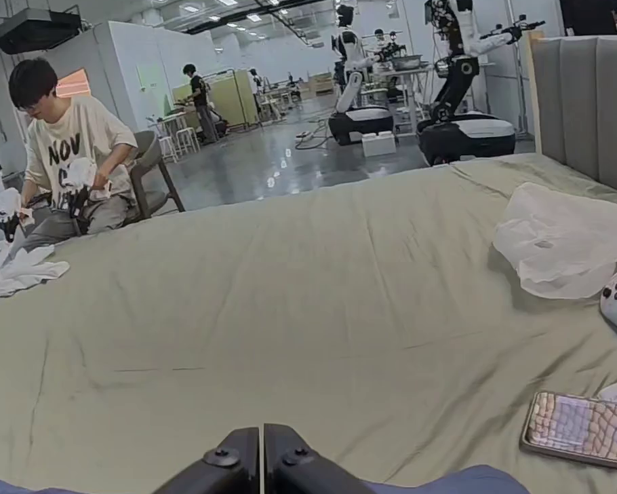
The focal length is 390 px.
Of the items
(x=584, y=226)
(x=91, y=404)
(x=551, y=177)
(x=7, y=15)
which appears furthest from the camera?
(x=7, y=15)

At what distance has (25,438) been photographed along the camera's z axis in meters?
0.387

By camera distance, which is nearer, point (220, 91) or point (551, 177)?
point (551, 177)

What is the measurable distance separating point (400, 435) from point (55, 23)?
7944 mm

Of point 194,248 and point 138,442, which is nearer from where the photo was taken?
point 138,442

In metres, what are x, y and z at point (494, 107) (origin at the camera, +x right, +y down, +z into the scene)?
(2.057, -1.519, 3.775)

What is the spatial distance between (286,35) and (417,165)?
5.398m

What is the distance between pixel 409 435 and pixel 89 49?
7996mm

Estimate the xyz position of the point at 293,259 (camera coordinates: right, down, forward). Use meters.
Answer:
(-0.030, 0.024, 0.753)

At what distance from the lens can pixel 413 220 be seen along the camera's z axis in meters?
0.811

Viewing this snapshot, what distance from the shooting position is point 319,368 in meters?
0.460

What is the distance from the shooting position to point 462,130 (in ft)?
8.090

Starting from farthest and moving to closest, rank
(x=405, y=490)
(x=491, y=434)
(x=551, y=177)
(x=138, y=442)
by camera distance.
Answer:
(x=551, y=177) > (x=138, y=442) > (x=491, y=434) > (x=405, y=490)

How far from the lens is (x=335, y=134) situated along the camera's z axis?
4251mm

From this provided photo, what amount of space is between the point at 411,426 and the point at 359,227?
52.2 cm

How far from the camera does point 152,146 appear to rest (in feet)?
5.572

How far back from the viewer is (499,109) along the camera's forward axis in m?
3.663

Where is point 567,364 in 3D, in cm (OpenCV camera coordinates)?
(30.2, 13.0, 37.1)

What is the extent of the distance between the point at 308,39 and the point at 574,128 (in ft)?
23.185

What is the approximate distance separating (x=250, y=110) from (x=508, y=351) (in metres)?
7.274

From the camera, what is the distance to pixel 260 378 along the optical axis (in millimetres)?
461

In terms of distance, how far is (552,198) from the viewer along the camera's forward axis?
1.916ft

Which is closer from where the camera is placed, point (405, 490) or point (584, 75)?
point (405, 490)
